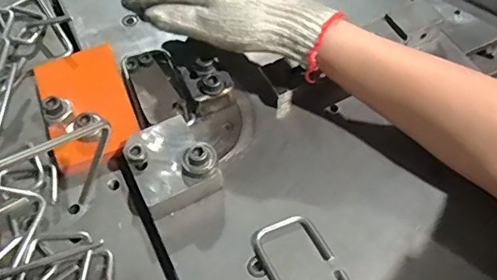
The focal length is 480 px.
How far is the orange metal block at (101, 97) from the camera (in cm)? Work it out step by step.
Edges: (70, 54), (105, 160)
Actual size: about 10.5 cm
Apparent size = sqrt((105 - 70)^2 + (160 - 54)^2) = 112 px
Depth = focal length * actual size / apparent size = 480 * 10.5 / 112 = 45.0 cm
